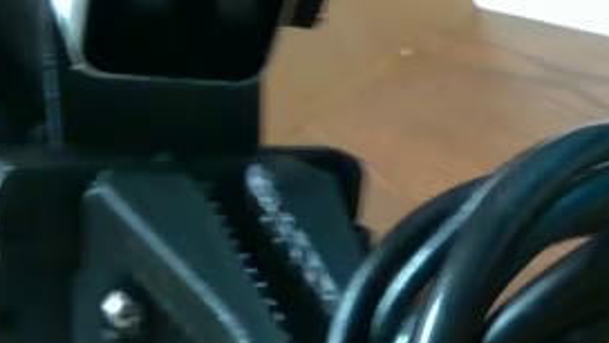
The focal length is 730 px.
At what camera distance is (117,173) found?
14.8cm

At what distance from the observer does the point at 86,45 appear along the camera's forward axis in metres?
0.148

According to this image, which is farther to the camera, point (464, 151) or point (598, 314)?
point (464, 151)

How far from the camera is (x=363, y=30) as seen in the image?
3.592 ft

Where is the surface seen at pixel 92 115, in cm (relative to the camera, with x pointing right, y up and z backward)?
(-4.3, 1.1, -15.8)

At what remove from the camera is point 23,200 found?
0.482 ft

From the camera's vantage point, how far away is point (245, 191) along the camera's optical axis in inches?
6.31

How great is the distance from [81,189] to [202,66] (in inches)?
1.40

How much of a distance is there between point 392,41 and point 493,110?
276mm

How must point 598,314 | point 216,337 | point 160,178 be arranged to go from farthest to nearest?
point 160,178
point 216,337
point 598,314

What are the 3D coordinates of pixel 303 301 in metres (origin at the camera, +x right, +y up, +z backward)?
(0.000, -0.024, -0.136)

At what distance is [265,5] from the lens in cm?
15.7

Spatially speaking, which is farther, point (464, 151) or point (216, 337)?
point (464, 151)

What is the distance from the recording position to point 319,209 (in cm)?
15.4

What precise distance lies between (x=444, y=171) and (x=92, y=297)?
0.717m

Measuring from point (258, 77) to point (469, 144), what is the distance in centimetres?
72.4

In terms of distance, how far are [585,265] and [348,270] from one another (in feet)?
0.169

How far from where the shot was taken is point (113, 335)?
0.145 m

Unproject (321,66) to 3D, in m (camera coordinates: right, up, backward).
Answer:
(0.029, 0.154, -1.087)

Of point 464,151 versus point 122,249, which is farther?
point 464,151

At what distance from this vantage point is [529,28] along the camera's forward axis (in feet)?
3.326

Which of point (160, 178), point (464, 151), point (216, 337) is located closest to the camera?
point (216, 337)

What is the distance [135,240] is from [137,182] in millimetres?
14
